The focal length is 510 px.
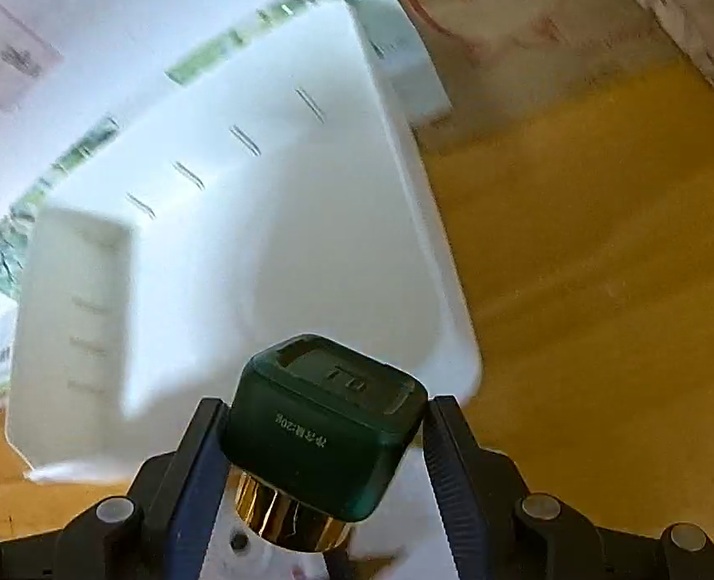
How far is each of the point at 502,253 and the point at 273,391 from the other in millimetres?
199

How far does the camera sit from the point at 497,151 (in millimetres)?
292

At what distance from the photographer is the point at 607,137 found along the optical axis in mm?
261

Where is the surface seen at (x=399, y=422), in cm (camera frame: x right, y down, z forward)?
(0.8, 2.5, 9.6)

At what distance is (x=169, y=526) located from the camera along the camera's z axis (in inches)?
2.73

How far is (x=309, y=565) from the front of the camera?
220mm

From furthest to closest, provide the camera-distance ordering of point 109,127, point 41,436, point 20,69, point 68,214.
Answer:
point 68,214, point 109,127, point 41,436, point 20,69

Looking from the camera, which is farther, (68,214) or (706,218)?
(68,214)

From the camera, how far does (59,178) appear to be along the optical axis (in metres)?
0.370

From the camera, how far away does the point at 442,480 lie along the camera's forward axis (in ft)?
0.323

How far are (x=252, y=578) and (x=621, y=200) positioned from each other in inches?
10.78

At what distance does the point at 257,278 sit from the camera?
34.0 cm

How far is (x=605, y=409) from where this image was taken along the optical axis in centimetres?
21.6

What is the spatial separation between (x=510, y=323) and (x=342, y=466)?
17.9cm

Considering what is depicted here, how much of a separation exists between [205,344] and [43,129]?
209 mm

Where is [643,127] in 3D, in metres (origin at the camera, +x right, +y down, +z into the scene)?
(0.166, -0.092, 0.252)

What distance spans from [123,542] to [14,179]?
1.343 feet

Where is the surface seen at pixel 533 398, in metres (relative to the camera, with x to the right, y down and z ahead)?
(0.086, 0.052, 0.234)

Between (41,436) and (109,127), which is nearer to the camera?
(41,436)

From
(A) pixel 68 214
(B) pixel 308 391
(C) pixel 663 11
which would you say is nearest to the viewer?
(B) pixel 308 391

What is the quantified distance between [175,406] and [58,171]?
217 mm

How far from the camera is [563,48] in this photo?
29.2 centimetres

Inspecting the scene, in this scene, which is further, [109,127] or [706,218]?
[109,127]
